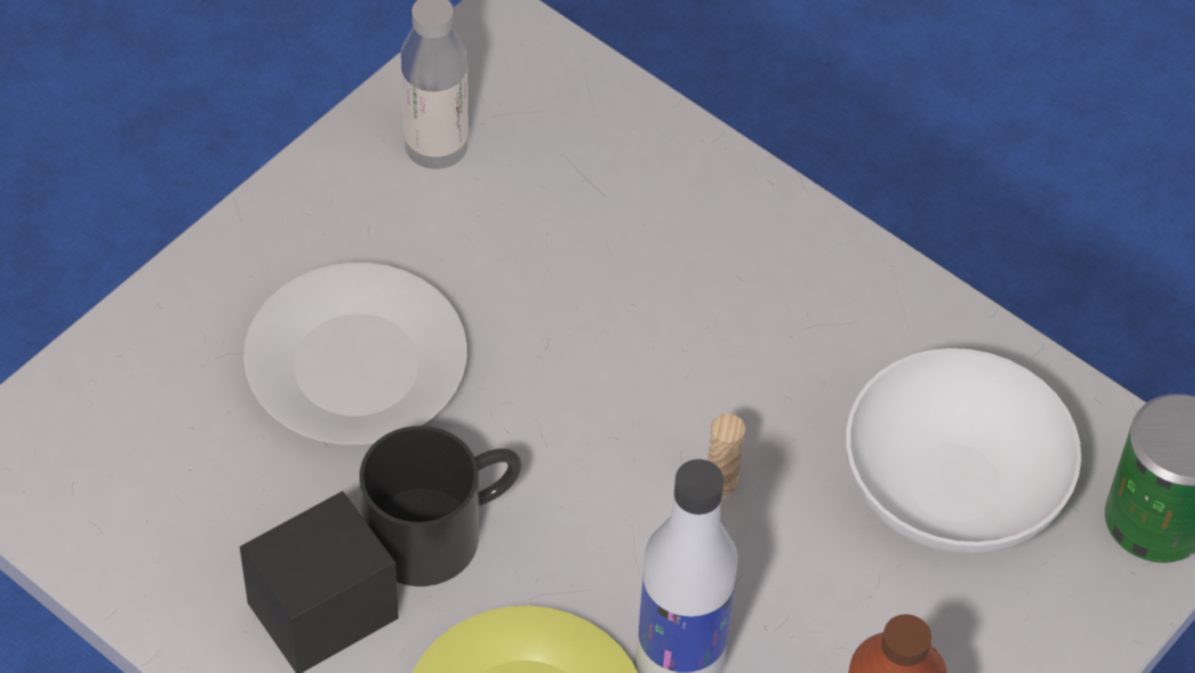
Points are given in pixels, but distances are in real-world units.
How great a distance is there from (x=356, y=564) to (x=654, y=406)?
0.283 meters

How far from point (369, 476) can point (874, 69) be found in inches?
57.81

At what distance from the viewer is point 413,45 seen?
2094 mm

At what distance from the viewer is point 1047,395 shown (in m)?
2.023

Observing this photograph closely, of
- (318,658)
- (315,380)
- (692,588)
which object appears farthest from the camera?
(315,380)

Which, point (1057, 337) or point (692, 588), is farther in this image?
point (1057, 337)

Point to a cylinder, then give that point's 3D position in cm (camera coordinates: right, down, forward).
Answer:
(727, 448), at (9.0, 7.8, 197.5)

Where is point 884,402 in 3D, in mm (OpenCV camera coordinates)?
(205, 47, 2041)

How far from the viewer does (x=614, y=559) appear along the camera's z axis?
1.992 meters

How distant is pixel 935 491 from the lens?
6.651ft

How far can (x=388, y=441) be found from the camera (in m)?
1.955

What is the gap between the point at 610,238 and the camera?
2.154m

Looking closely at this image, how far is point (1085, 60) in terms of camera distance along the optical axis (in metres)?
3.305

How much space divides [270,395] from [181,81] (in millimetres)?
1271

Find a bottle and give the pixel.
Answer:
(434, 87)

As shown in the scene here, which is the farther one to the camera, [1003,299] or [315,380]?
[1003,299]

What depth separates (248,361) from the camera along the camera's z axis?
2056mm

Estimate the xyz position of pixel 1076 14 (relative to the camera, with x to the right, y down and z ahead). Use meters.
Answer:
(0.561, -0.376, 3.345)

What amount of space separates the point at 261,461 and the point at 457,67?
0.326 m
